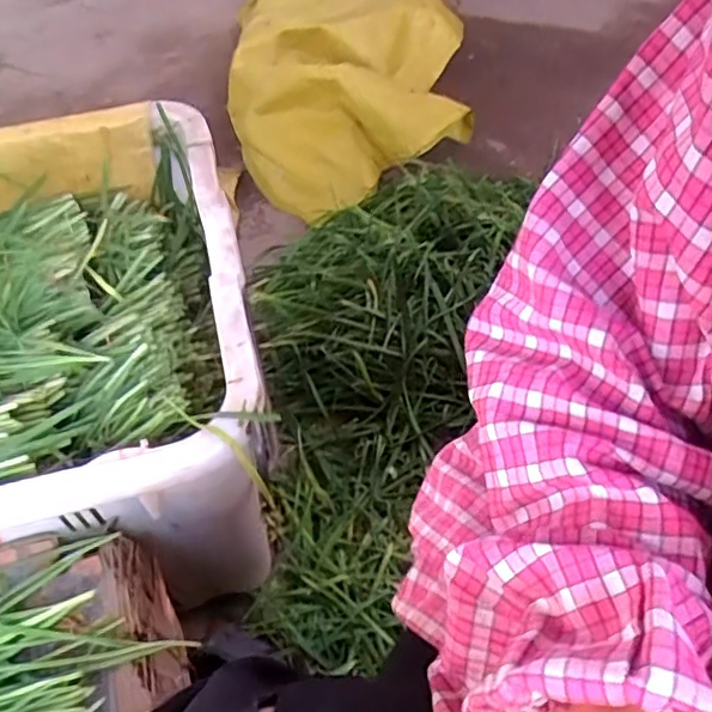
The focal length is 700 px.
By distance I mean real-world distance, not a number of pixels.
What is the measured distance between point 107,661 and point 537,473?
354 mm

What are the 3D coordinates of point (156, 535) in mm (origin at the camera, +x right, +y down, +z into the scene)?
(-172, 155, 617)

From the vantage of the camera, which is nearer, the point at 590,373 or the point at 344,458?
the point at 590,373

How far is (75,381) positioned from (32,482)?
0.430 ft

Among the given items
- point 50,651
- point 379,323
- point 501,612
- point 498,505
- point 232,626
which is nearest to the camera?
point 501,612

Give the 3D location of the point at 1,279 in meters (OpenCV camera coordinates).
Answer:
(-0.349, -0.076, 0.702)

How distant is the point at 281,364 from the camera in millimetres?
929

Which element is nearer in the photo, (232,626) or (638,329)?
(638,329)

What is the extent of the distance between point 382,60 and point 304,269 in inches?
19.01

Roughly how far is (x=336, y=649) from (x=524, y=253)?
0.56m

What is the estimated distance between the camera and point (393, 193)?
1.08m

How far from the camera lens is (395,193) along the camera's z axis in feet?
3.54

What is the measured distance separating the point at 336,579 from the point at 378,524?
0.274 ft

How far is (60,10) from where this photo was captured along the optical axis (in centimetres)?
165.9

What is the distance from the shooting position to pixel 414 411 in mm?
892

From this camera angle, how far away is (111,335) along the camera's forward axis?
61.1cm

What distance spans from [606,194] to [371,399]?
0.62 m

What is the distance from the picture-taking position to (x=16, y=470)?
1.714 feet

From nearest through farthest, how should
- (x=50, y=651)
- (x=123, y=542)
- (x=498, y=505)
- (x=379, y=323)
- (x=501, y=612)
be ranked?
(x=501, y=612) → (x=498, y=505) → (x=50, y=651) → (x=123, y=542) → (x=379, y=323)

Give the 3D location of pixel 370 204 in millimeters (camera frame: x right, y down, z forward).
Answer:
(23, -244, 1124)

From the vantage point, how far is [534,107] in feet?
4.42

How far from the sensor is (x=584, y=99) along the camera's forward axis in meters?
1.39

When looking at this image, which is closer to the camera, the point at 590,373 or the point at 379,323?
the point at 590,373
